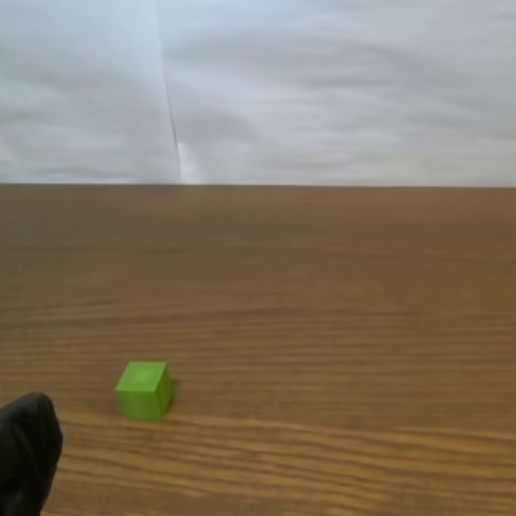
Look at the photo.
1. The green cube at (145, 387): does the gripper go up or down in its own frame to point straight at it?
down
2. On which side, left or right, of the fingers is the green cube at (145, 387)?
left
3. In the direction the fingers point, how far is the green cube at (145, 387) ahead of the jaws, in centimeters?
16.4
